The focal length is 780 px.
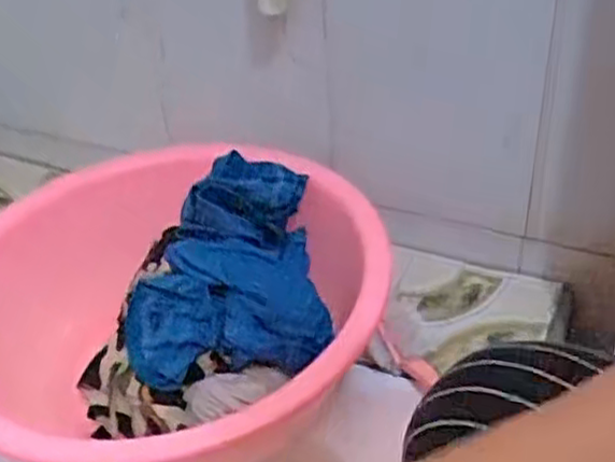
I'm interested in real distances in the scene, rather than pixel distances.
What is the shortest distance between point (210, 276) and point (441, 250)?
0.944ft

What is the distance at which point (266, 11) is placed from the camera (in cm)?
68.9

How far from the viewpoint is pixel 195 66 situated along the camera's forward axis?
0.853 m

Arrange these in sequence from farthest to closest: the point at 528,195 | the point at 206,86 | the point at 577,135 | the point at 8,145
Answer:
the point at 8,145, the point at 206,86, the point at 528,195, the point at 577,135

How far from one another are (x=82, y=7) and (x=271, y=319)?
45.0 centimetres

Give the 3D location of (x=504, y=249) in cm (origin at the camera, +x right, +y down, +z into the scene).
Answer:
(20.1, 1.9, 79.1)

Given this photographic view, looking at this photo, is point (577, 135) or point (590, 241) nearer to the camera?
point (577, 135)

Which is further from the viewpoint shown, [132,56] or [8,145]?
[8,145]

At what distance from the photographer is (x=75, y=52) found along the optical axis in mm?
920

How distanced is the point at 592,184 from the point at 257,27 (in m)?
0.338

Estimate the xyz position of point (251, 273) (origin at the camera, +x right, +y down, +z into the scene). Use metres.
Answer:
(-0.046, 0.034, 0.638)

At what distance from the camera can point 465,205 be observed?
762 mm

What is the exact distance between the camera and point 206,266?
2.063 ft

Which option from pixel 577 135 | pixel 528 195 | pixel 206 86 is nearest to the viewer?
pixel 577 135

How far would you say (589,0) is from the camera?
0.358 m

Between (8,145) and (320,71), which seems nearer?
(320,71)

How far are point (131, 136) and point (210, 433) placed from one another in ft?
1.867

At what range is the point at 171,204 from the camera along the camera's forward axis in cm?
77.7

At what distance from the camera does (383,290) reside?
24.10 inches

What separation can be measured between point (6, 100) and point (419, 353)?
64.0cm

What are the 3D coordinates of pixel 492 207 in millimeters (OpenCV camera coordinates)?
(181, -23, 757)

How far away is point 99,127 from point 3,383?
422 mm

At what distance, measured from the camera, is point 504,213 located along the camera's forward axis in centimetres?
75.6
